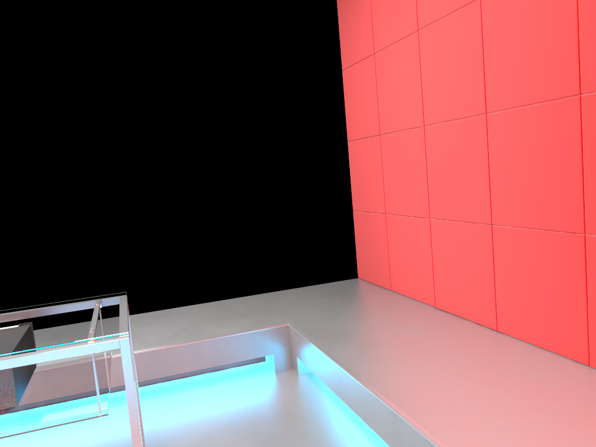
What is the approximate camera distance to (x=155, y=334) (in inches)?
111

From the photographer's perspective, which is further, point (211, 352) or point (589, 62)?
point (211, 352)

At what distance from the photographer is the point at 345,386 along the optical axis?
2110 mm

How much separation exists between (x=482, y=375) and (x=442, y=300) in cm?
88

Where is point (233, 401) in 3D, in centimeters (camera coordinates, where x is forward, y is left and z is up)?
(248, 31, -85)

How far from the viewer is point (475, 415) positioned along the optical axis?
5.39 feet

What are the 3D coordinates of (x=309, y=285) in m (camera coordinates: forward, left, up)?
(3.69, -0.08, -0.44)

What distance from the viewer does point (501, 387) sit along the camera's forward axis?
1823 mm

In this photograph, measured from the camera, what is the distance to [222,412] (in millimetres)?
2370

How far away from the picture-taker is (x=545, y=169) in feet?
6.62

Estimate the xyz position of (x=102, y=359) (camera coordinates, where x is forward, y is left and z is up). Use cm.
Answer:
(179, 68, -47)

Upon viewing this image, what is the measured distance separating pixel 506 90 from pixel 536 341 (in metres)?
1.06

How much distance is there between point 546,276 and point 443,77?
109 cm

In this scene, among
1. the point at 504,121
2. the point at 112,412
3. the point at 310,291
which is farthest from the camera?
the point at 310,291

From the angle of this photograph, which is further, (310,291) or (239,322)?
(310,291)

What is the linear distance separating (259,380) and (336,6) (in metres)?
2.56

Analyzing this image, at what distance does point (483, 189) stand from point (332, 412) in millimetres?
1221

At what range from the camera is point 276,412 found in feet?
7.62

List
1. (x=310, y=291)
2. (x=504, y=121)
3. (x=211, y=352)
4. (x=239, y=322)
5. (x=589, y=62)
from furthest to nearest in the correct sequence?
(x=310, y=291) → (x=239, y=322) → (x=211, y=352) → (x=504, y=121) → (x=589, y=62)

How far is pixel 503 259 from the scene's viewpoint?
7.56 ft

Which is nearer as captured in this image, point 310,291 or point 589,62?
point 589,62

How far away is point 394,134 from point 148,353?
6.03 feet

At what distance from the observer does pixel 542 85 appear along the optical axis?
199cm
